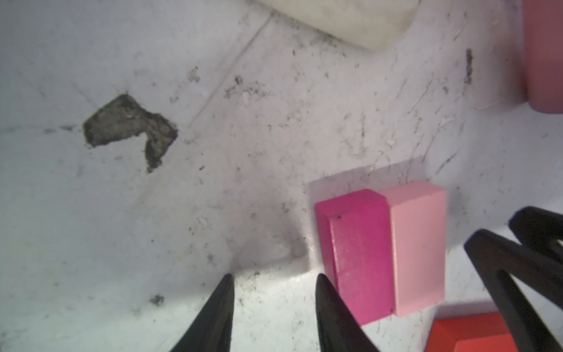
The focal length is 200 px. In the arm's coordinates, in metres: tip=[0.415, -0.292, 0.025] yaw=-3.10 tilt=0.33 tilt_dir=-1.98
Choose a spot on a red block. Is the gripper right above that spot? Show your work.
Red block: pixel (479, 333)
Where the gripper would land: (272, 277)
Gap right in the picture: about 0.128 m
Gap up in the picture: about -0.044 m
Picture right, in the arm's axes = (cos(yaw), sin(yaw)) = (cos(-3.10), sin(-3.10)) = (-0.999, -0.042)
Picture up, in the arm's axes = (-sin(yaw), cos(yaw)) = (0.042, -0.999)
Move = gap right * picture right + gap up * picture up = 0.128 * (-0.999, -0.042) + (-0.044) * (0.042, -0.999) = (-0.130, 0.039) m
New position = tip + move = (0.415, -0.292) + (-0.130, 0.039) = (0.285, -0.253) m
Length of the move = sqrt((-0.130)^2 + 0.039^2) = 0.136 m
Lined up (within 0.02 m)? 0.136 >= 0.02, so no
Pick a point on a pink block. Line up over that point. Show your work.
Pink block: pixel (352, 216)
Where the gripper would land: (272, 277)
Gap right in the picture: about 0.032 m
Gap up in the picture: about 0.035 m
Picture right, in the arm's axes = (cos(yaw), sin(yaw)) = (cos(-3.10), sin(-3.10)) = (-0.999, -0.042)
Picture up, in the arm's axes = (-sin(yaw), cos(yaw)) = (0.042, -0.999)
Move = gap right * picture right + gap up * picture up = 0.032 * (-0.999, -0.042) + 0.035 * (0.042, -0.999) = (-0.030, -0.036) m
New position = tip + move = (0.415, -0.292) + (-0.030, -0.036) = (0.385, -0.328) m
Length of the move = sqrt((-0.030)^2 + (-0.036)^2) = 0.047 m
Lined up before the move (within 0.02 m)? 0.047 >= 0.02, so no
